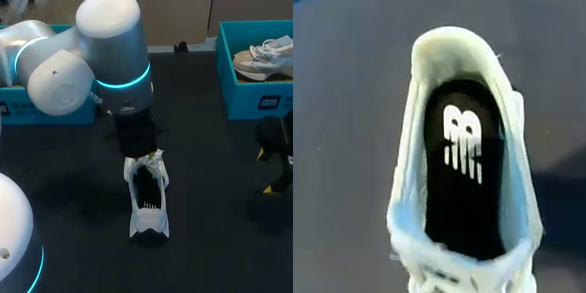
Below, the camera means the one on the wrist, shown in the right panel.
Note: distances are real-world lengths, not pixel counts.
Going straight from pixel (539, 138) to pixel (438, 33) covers fourteen centimetres.
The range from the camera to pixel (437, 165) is eighteen centimetres.
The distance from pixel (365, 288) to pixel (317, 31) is thirty-three centimetres.
